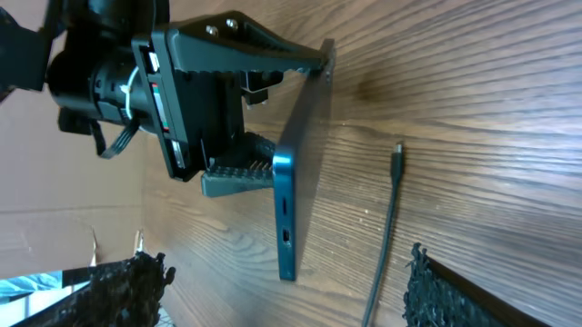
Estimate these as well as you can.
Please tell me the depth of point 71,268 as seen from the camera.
approx. 69.3cm
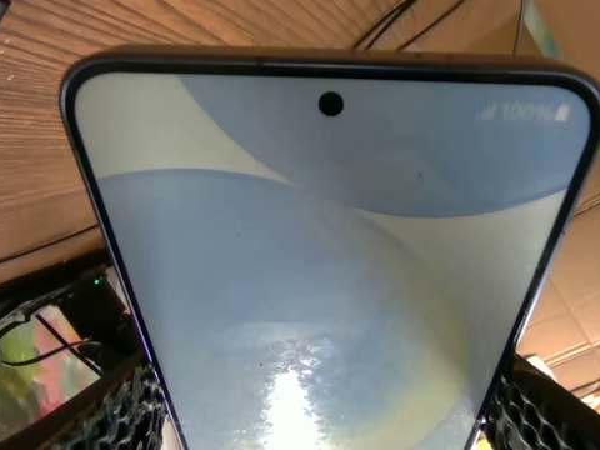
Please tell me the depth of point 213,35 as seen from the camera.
approx. 22.2cm
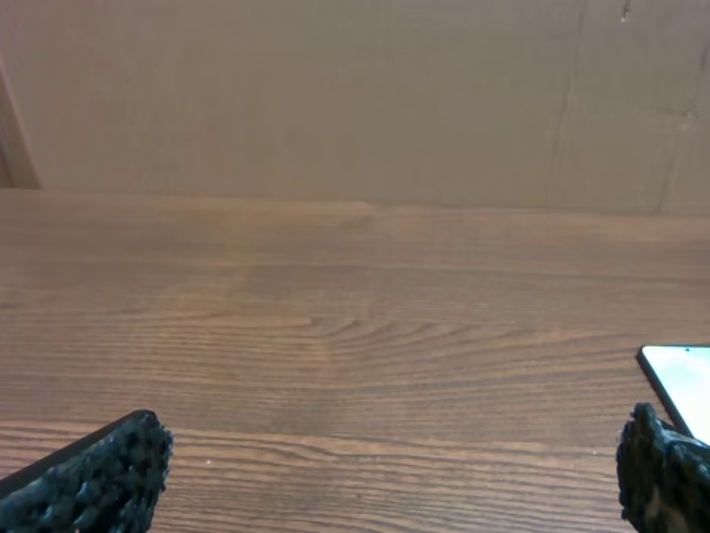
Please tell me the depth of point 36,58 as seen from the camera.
approx. 60.0cm
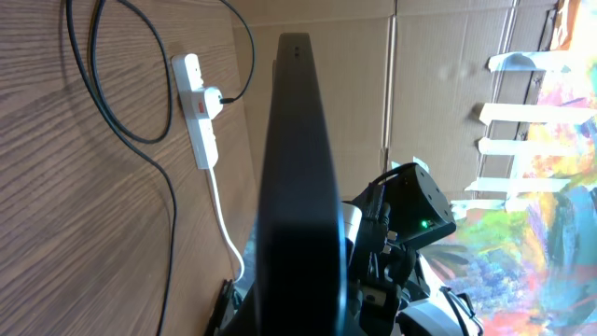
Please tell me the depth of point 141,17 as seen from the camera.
approx. 40.9cm
